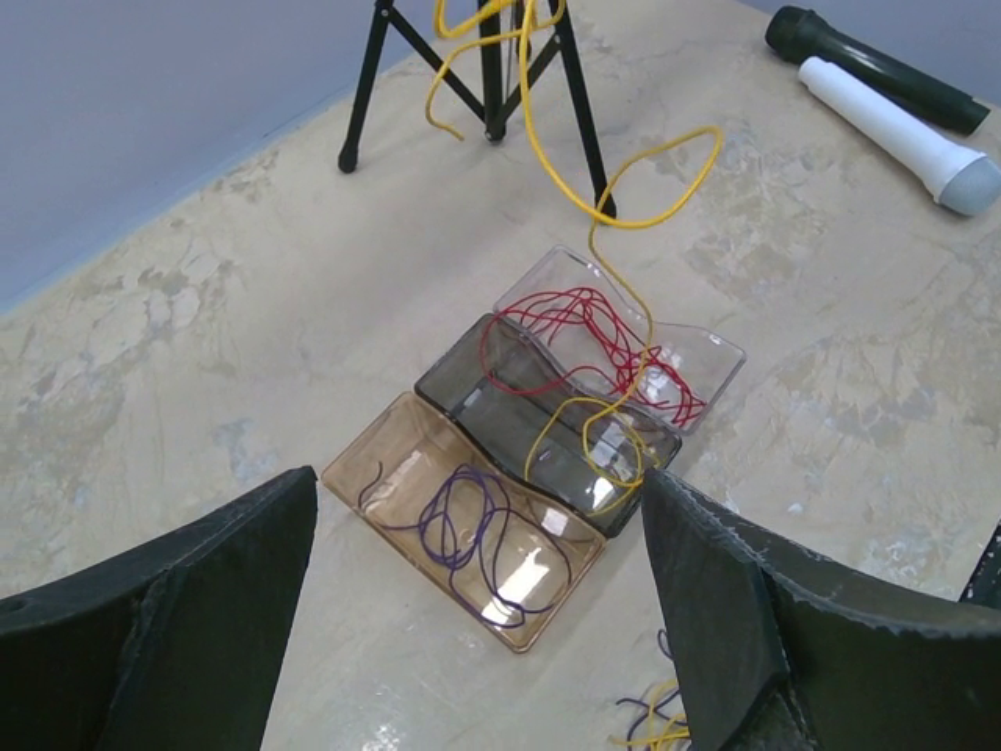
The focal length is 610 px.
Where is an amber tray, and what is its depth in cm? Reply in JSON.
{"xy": [394, 468], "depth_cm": 44.0}
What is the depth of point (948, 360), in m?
0.47
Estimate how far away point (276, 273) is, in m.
0.54
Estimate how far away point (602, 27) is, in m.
0.71
